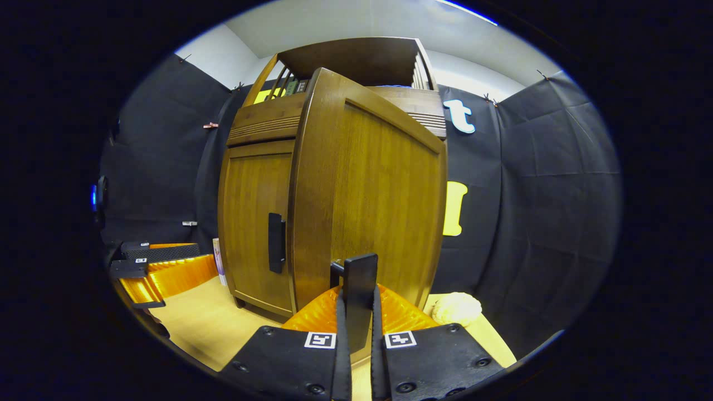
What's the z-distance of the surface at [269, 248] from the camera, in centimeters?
33.6 cm or so.
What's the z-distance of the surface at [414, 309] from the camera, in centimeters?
9.1 cm or so.
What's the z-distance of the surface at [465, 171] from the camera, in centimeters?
83.8 cm or so.
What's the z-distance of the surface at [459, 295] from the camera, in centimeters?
50.1 cm or so.
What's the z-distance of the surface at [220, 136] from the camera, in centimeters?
79.0 cm or so.
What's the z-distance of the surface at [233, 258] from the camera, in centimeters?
38.7 cm or so.
